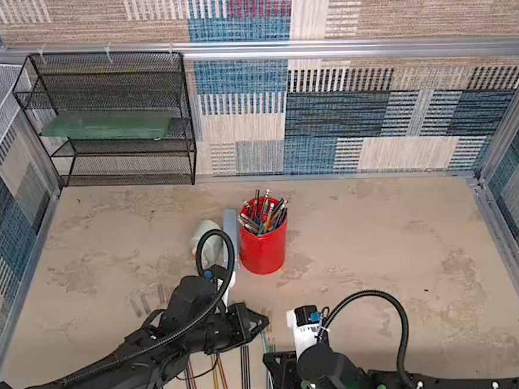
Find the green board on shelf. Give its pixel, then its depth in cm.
(67, 124), 100.1 cm
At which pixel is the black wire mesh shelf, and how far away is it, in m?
(103, 120), 0.994 m
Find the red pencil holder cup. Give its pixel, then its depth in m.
(263, 219), 0.964 m
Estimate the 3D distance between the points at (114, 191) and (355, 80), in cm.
68.5
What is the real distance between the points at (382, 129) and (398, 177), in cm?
15.7
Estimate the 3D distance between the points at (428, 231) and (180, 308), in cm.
71.8
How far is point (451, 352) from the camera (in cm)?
92.0
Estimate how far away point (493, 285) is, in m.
1.023
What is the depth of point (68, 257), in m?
1.086
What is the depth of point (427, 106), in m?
1.113
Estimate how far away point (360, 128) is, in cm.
116.0
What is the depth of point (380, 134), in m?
1.180
